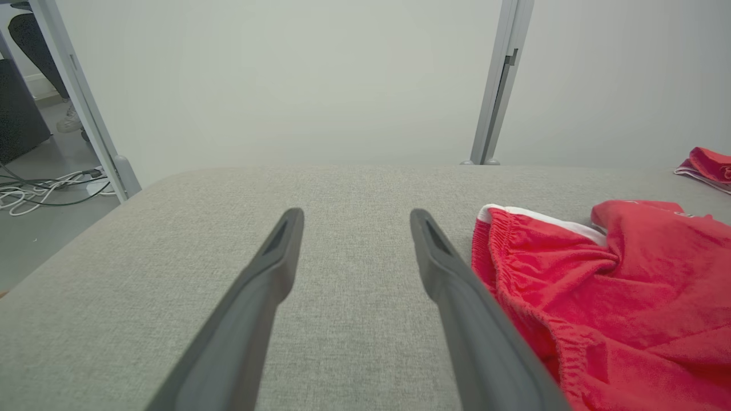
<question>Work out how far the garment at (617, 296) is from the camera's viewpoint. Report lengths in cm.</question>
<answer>around 18.6 centimeters</answer>
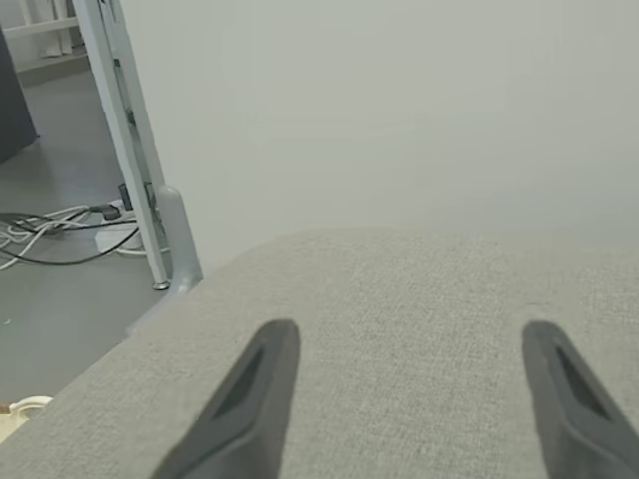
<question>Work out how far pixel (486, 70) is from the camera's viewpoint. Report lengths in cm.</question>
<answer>around 68.2 centimeters</answer>
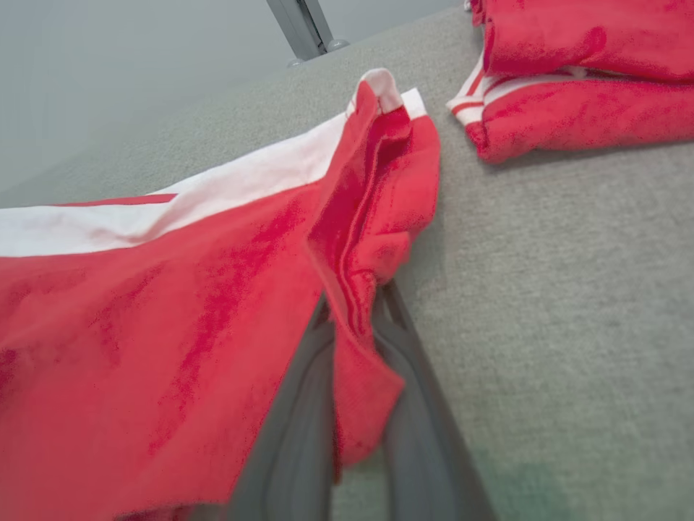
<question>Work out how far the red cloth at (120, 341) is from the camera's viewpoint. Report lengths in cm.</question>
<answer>around 13.7 centimeters</answer>
